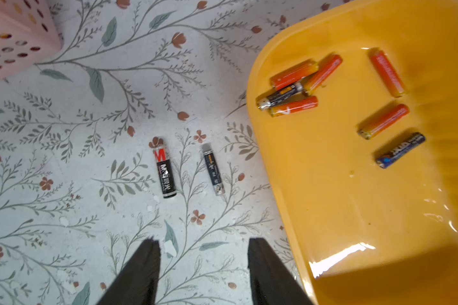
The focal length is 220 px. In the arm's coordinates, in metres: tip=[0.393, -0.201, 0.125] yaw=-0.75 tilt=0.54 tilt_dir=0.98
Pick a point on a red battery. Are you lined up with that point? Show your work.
Red battery: at (368, 131)
Where the gripper would land: (221, 191)
Error right in the image ≈ 0.134 m
Error up in the image ≈ 0.053 m
Image right, in the arm's axes = (cos(yaw), sin(yaw)) = (cos(-0.75), sin(-0.75)) = (0.732, -0.682)
Image up, in the arm's axes = (-sin(yaw), cos(yaw)) = (0.682, 0.732)
Move = error right × image right + error up × image up = 0.134 × (0.732, -0.682) + 0.053 × (0.682, 0.732) = (0.134, -0.053) m
Goal = tip + move = (0.393, -0.201) + (0.134, -0.053) = (0.527, -0.254) m
Length of the move = √(0.134² + (-0.053)²) = 0.144 m
Lined up (within 0.02 m)? 0.144 ≥ 0.02, so no
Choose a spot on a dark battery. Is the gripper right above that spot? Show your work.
Dark battery: at (163, 162)
Where the gripper would land: (221, 191)
Error right in the image ≈ -0.056 m
Error up in the image ≈ 0.027 m
Image right, in the arm's axes = (cos(yaw), sin(yaw)) = (cos(-0.75), sin(-0.75)) = (0.732, -0.682)
Image up, in the arm's axes = (-sin(yaw), cos(yaw)) = (0.682, 0.732)
Move = error right × image right + error up × image up = -0.056 × (0.732, -0.682) + 0.027 × (0.682, 0.732) = (-0.023, 0.058) m
Goal = tip + move = (0.393, -0.201) + (-0.023, 0.058) = (0.370, -0.143) m
Length of the move = √((-0.023)² + 0.058²) = 0.062 m
Lined up (within 0.02 m)? 0.062 ≥ 0.02, so no
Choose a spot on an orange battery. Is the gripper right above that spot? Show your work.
Orange battery: at (306, 67)
Where the gripper would land: (221, 191)
Error right in the image ≈ 0.082 m
Error up in the image ≈ 0.110 m
Image right, in the arm's axes = (cos(yaw), sin(yaw)) = (cos(-0.75), sin(-0.75)) = (0.732, -0.682)
Image up, in the arm's axes = (-sin(yaw), cos(yaw)) = (0.682, 0.732)
Move = error right × image right + error up × image up = 0.082 × (0.732, -0.682) + 0.110 × (0.682, 0.732) = (0.135, 0.025) m
Goal = tip + move = (0.393, -0.201) + (0.135, 0.025) = (0.528, -0.176) m
Length of the move = √(0.135² + 0.025²) = 0.137 m
Lined up (within 0.02 m)? 0.137 ≥ 0.02, so no
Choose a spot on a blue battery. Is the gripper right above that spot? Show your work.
Blue battery: at (415, 139)
Where the gripper would land: (221, 191)
Error right in the image ≈ 0.171 m
Error up in the image ≈ 0.046 m
Image right, in the arm's axes = (cos(yaw), sin(yaw)) = (cos(-0.75), sin(-0.75)) = (0.732, -0.682)
Image up, in the arm's axes = (-sin(yaw), cos(yaw)) = (0.682, 0.732)
Move = error right × image right + error up × image up = 0.171 × (0.732, -0.682) + 0.046 × (0.682, 0.732) = (0.157, -0.083) m
Goal = tip + move = (0.393, -0.201) + (0.157, -0.083) = (0.550, -0.284) m
Length of the move = √(0.157² + (-0.083)²) = 0.178 m
Lined up (within 0.02 m)? 0.178 ≥ 0.02, so no
